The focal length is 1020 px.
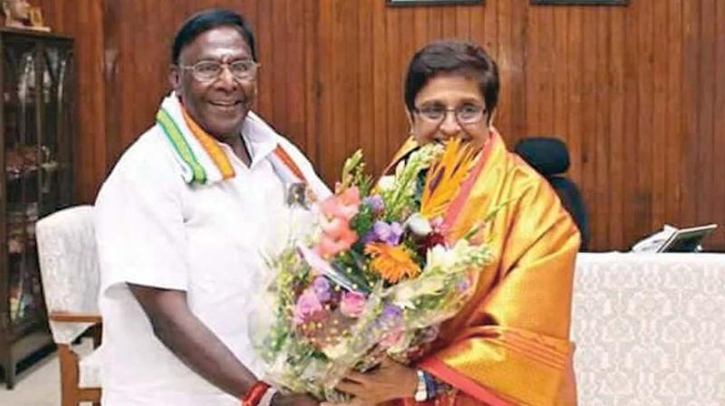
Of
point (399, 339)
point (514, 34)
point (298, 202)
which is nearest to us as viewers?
point (399, 339)

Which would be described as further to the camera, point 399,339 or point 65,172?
point 65,172

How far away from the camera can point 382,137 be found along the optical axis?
6.00m

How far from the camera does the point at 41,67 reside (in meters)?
5.64

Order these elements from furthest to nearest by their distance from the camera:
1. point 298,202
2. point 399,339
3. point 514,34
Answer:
point 514,34 > point 298,202 > point 399,339

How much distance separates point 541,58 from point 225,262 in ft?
14.5

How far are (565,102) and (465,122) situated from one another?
171 inches

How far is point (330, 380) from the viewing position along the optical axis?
4.68ft

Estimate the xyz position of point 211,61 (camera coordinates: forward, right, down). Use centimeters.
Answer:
(176, -26, -24)

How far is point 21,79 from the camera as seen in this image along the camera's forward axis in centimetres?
541

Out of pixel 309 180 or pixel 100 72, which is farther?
pixel 100 72

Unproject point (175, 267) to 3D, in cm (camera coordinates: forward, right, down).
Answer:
(165, -30, 10)

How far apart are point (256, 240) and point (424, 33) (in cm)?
437

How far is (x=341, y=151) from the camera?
19.9 ft

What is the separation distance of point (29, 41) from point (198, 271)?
13.8 feet

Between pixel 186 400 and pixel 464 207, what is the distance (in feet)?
1.96

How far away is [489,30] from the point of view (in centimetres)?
585

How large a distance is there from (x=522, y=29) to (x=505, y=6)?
0.16m

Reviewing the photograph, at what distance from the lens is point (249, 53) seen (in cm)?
180

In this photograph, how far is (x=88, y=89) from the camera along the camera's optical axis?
6164mm

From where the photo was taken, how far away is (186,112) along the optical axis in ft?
5.91

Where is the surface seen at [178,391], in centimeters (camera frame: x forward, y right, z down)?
(173, -31, 32)

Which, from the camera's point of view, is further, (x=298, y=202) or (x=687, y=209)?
(x=687, y=209)
